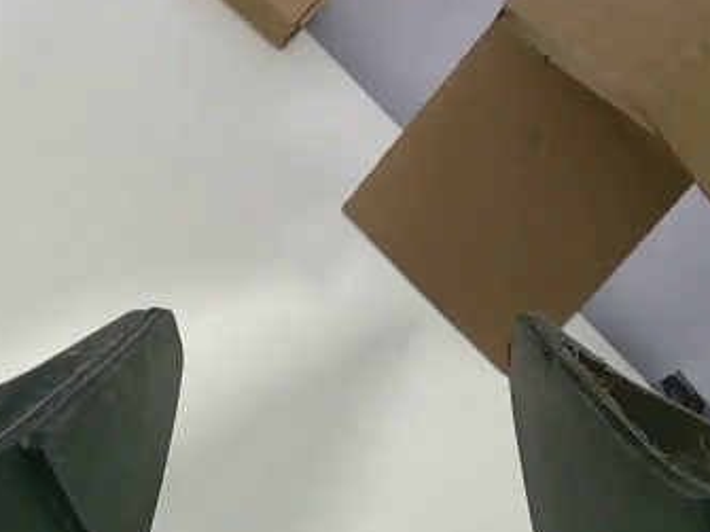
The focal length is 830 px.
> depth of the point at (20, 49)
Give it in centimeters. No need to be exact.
Roughly 49 cm from the viewpoint.
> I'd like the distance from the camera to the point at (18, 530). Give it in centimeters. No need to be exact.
I'd estimate 9 cm.
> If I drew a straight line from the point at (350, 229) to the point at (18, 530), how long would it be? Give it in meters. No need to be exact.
I'd say 0.55 m.
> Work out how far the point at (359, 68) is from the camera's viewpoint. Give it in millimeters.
Close to 877 mm.
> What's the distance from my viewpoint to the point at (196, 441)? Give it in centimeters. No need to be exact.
Maybe 40 cm.
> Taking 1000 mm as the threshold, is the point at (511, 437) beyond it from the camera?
No.
